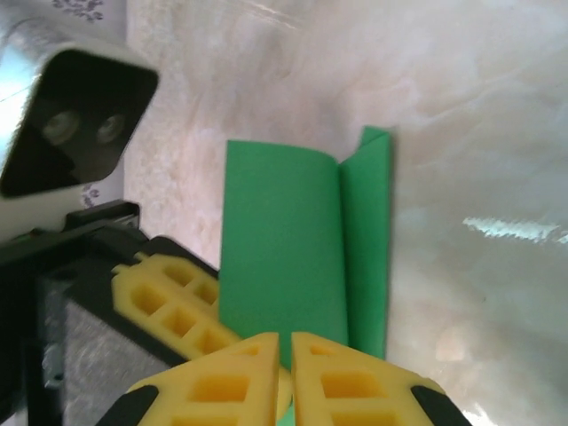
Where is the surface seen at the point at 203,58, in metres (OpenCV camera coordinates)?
(-0.065, -0.127, 0.279)

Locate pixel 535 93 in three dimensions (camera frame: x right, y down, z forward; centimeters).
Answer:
(6.4, -3.1, 8.7)

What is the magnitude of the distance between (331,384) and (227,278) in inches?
1.67

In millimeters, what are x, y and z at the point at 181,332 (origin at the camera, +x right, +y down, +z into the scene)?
(-29, 32, 98)

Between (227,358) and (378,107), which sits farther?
(378,107)

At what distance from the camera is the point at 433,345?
0.109m

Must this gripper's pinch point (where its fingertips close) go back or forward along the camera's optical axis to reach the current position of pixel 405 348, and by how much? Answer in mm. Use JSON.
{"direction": "forward", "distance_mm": 25}

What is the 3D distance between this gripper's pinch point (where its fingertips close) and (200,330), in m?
0.024

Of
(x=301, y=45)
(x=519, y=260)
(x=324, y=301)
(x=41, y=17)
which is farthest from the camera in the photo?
(x=301, y=45)

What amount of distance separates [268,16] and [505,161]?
157 mm

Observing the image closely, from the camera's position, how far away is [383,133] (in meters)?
0.125

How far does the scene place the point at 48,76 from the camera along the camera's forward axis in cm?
6.6

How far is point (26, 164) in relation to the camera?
7.6cm

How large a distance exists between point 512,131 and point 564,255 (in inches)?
1.32

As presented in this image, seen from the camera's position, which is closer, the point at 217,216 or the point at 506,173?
the point at 506,173

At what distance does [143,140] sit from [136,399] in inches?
17.57

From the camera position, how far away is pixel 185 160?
30.9 cm

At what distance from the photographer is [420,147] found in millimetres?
114

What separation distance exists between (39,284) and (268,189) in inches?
2.60

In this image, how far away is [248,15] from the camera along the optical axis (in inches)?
8.49

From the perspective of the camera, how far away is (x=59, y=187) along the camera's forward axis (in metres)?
0.090

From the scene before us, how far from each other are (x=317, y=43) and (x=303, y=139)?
0.143ft

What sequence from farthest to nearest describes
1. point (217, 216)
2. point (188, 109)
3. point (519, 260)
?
point (188, 109) > point (217, 216) > point (519, 260)

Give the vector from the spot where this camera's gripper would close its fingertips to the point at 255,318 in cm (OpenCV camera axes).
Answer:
(-0.9, -0.6, 0.8)

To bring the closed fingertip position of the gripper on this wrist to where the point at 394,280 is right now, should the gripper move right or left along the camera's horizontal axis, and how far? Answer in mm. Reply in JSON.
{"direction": "right", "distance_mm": 38}

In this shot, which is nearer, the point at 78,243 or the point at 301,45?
the point at 78,243

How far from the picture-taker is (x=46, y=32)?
6.4 centimetres
